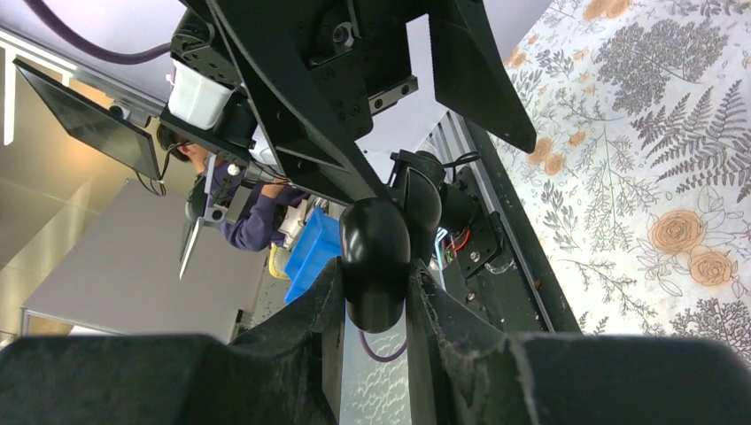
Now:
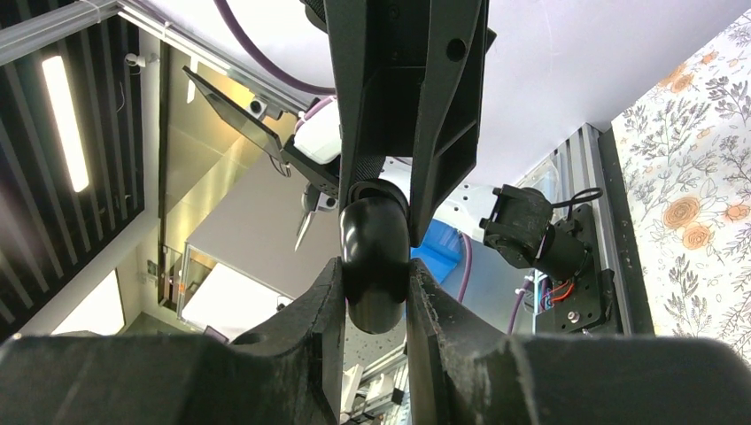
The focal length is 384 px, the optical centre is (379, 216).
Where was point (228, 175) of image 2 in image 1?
[74, 226]
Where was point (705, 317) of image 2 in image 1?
[573, 219]
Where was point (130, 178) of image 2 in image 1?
out of view
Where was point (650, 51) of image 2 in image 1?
hidden
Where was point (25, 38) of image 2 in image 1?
out of view
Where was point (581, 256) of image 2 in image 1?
[471, 206]
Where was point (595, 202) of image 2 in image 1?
[473, 164]
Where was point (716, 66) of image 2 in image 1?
[539, 44]
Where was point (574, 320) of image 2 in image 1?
[476, 258]
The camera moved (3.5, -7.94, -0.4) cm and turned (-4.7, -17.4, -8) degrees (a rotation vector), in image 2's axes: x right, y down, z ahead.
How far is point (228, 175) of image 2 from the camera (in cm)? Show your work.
In image 1: (74, 226)
Lens distortion: small
Corrected for the turn = (74, 226) rotated by (4.7, 17.4, 8) degrees = (233, 167)
Parallax in y = 167 - 175 = -8 px, too small to triangulate
Depth by eye ≈ 362.5 cm
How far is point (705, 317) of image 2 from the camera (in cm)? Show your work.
In image 1: (573, 219)
Lens distortion: small
Corrected for the turn = (573, 219) rotated by (4.7, 17.4, 8) degrees = (751, 227)
Parallax in y = 227 - 317 = -90 px
Pixels from centre = 227 - 216 = 11 px
Depth = (focal length × move down - pixels from centre × move ahead) / parallax = (384 × (-7.94) - 11 × (-0.4)) / (-90) = (-3048.96 - (-4.4)) / (-90) = -3044.56 / (-90) = 33.8 cm
